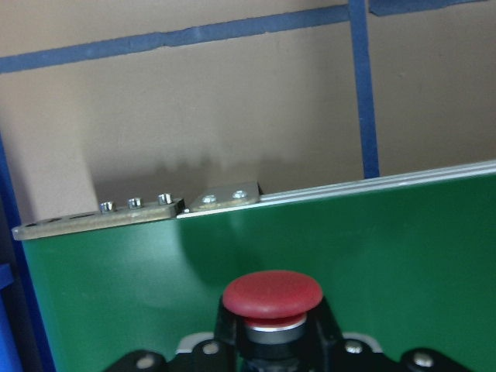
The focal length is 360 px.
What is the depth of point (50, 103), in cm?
22.8
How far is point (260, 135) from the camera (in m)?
0.229
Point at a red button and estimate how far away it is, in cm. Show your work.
Pixel: (274, 294)
Opposite edges: (223, 294), (322, 294)
Size in pixels = 322 − 223 = 99 px
Physical size ≈ 3.9 cm
Distance = focal length × physical size / size in pixels = 360 × 3.9 / 99 = 14.2 cm
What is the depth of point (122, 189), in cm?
23.6
